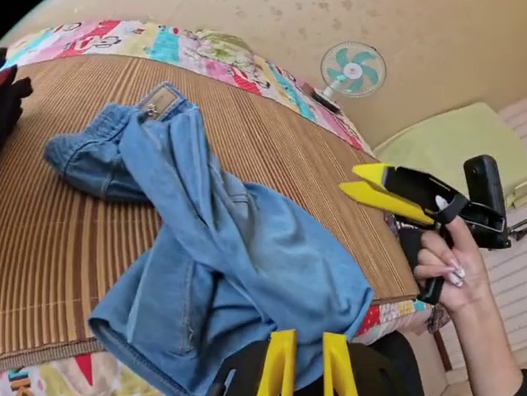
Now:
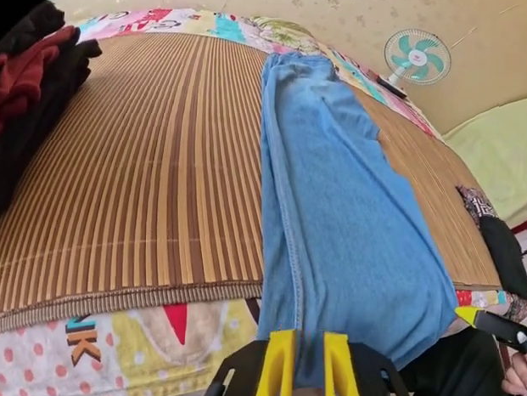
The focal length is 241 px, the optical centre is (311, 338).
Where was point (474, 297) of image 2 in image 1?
[384, 310]
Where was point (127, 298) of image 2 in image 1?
[47, 351]
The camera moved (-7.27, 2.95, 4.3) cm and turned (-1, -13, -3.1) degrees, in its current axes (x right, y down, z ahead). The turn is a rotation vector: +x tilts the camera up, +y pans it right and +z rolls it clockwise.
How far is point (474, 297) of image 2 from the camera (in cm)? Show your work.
Same point in image 1: (384, 310)
Lens distortion: too large to triangulate
Estimated depth ≈ 51.7 cm
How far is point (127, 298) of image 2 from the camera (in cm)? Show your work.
Same point in image 1: (47, 351)
Lens distortion: too large to triangulate
Estimated depth ≈ 16.5 cm
